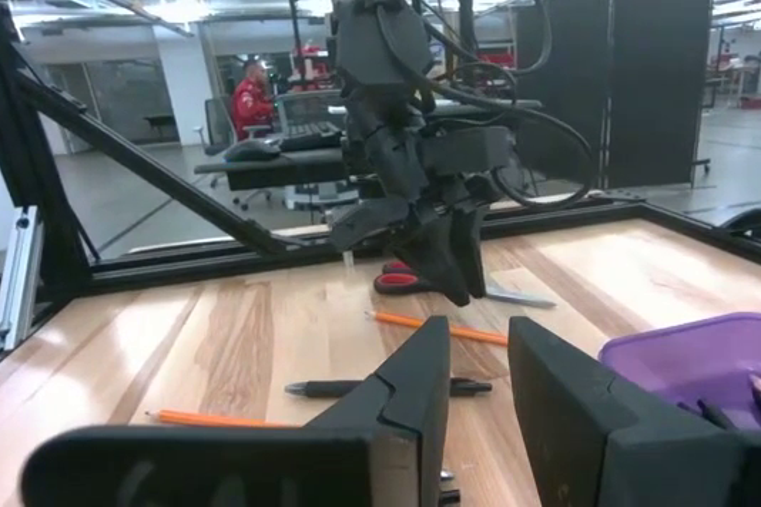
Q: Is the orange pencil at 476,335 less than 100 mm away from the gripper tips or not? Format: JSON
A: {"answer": false}
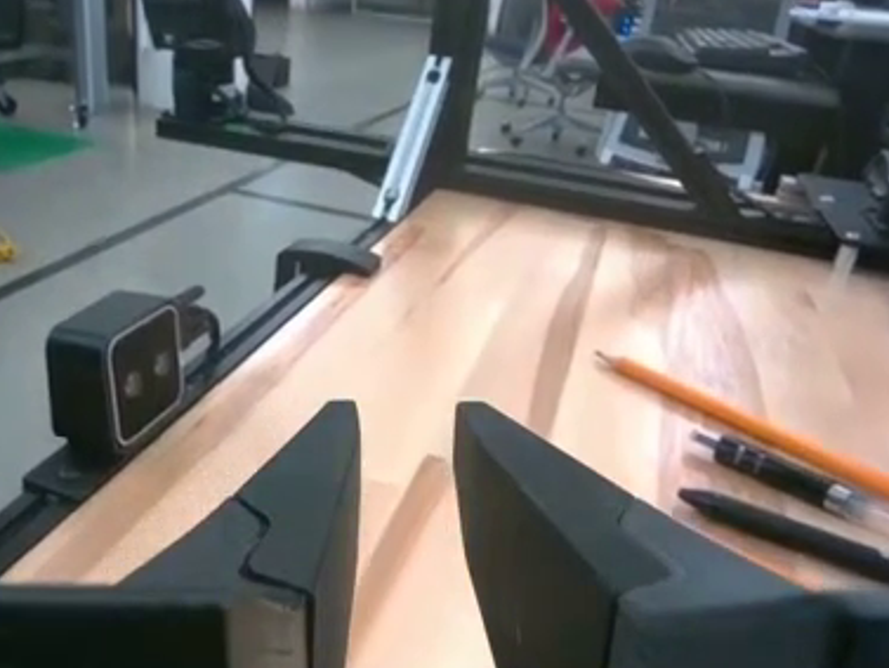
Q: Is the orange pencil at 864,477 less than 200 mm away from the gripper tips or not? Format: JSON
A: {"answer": false}
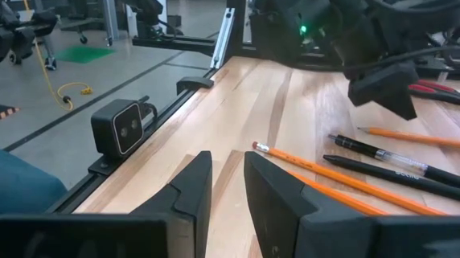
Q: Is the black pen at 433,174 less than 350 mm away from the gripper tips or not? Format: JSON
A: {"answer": true}
